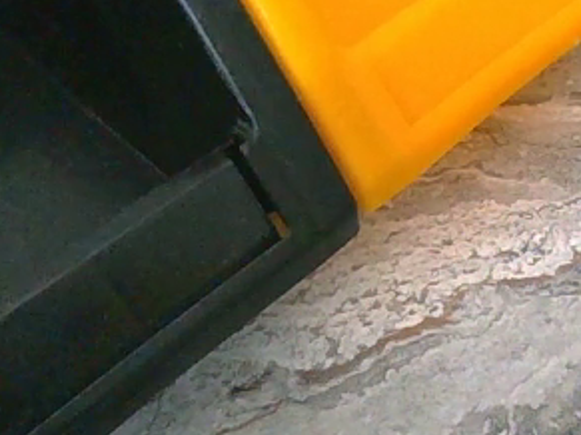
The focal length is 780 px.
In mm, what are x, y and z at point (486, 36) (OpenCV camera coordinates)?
(42, -39, 164)

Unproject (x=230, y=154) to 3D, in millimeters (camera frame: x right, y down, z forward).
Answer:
(-10, -11, 140)

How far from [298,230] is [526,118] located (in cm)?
8.5

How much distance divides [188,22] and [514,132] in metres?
0.098

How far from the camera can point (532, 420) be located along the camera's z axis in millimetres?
151

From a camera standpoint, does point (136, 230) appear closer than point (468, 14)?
Yes

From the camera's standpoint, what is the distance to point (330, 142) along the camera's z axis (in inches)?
5.73

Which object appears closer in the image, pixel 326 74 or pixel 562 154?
pixel 326 74

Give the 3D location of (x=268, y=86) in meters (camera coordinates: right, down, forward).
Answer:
(-0.003, -0.023, 0.139)

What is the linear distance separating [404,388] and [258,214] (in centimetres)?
4.8

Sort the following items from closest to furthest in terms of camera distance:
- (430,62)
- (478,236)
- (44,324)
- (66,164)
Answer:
(44,324), (430,62), (478,236), (66,164)

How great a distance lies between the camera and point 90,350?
13.5 cm

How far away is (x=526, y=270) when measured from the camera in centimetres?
17.2

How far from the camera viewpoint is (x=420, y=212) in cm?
18.5

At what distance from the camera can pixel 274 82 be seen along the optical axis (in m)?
0.139

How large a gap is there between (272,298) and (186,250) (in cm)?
2.2

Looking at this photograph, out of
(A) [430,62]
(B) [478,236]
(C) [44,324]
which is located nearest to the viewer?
(C) [44,324]

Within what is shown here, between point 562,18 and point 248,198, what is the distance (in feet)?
0.289

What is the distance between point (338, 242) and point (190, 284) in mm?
30

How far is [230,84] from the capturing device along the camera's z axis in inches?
5.37

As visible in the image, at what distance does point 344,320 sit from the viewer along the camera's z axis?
17.0cm

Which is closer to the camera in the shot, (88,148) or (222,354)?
(222,354)

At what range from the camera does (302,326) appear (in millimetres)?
170
